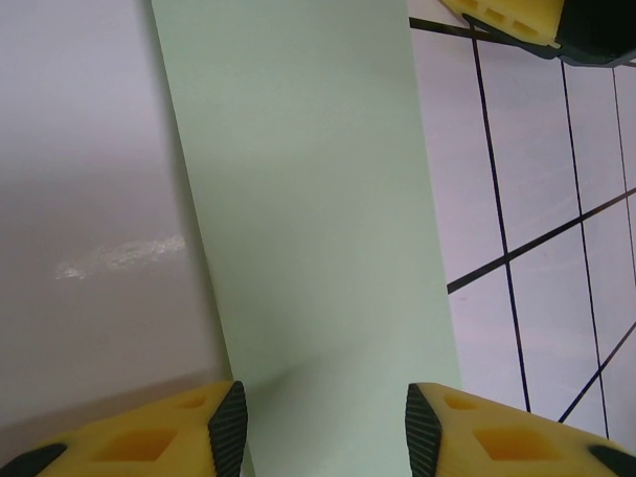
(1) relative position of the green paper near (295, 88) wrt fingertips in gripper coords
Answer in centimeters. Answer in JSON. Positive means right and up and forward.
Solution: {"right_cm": -0.9, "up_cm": 6.2, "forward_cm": 5.5}
